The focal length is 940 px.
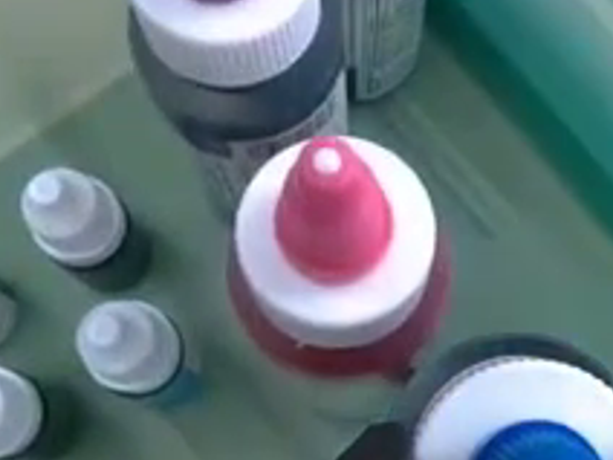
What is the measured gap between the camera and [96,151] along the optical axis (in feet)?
0.788

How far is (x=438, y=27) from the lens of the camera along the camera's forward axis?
0.235 m

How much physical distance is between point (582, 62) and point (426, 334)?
0.081m

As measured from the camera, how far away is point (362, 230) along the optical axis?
0.378ft

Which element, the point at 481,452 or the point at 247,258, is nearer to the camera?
the point at 481,452

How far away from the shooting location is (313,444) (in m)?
0.218

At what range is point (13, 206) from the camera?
23.7 cm

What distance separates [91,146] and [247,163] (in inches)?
3.25

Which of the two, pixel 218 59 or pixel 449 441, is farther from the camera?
pixel 218 59

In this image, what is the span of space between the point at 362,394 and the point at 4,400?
0.079 m

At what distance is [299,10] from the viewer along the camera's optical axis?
13.9 centimetres

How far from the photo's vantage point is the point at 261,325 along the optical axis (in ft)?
0.464

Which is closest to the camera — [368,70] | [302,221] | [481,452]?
[481,452]

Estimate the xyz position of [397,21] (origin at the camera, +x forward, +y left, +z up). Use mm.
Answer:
(200, -20, 43)

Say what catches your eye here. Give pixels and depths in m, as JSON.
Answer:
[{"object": "pink-capped bottle", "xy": [333, 253], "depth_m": 0.118}]

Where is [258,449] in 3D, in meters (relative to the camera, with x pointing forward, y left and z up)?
(0.218, 0.011, -0.051)

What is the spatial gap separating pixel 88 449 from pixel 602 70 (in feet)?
0.465

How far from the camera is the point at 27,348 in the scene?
0.227 metres
